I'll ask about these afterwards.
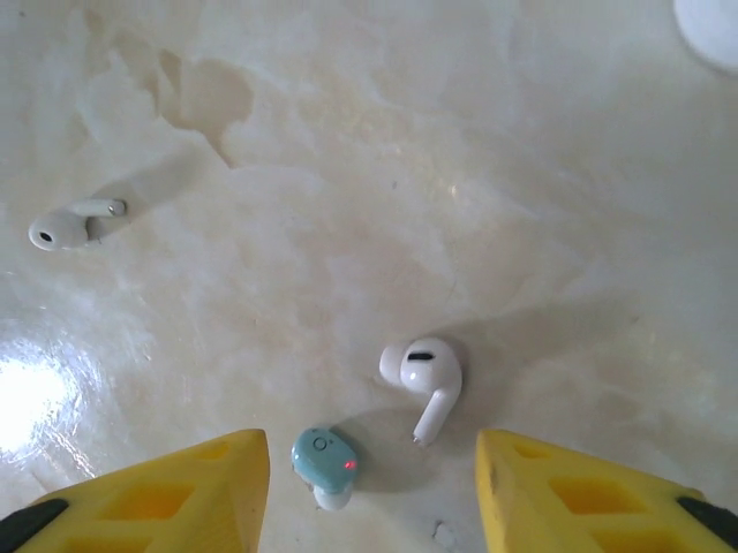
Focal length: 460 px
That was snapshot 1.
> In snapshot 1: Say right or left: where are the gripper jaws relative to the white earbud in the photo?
Right
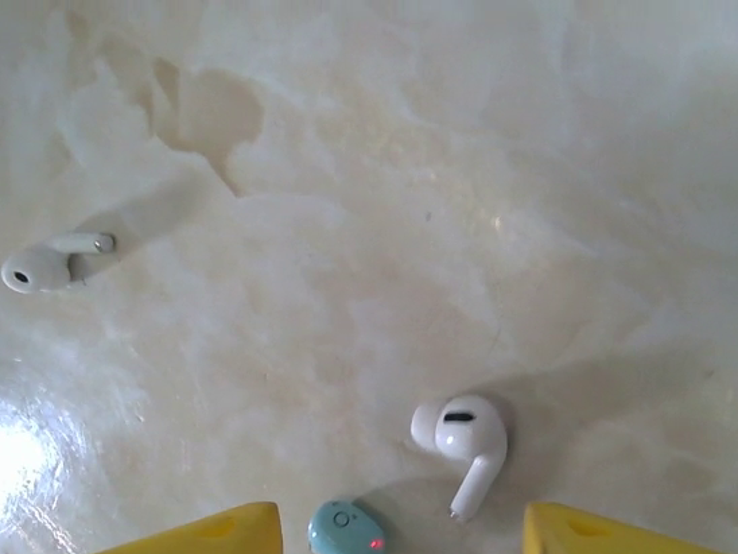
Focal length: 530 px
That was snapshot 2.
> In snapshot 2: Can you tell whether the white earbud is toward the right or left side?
Left
